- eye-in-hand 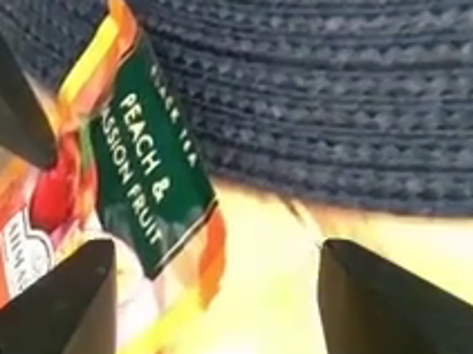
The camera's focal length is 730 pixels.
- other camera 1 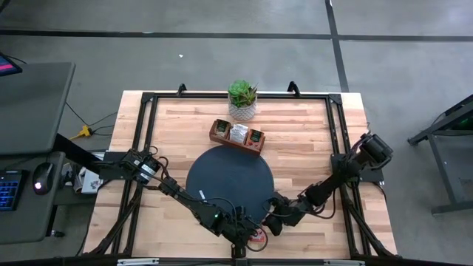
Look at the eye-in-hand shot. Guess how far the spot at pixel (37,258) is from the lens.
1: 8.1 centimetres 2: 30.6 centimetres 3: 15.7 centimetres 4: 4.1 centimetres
3: 15.7 centimetres
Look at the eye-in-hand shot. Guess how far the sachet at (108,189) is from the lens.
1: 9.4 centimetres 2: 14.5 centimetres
2: 14.5 centimetres
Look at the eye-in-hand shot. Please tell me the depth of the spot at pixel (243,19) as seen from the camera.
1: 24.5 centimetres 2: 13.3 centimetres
2: 13.3 centimetres
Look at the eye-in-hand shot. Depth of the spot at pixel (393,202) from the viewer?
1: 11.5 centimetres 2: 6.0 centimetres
1: 11.5 centimetres
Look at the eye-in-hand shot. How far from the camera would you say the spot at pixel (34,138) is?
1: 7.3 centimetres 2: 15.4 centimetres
2: 15.4 centimetres
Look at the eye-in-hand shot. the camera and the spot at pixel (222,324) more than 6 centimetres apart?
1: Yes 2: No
1: Yes
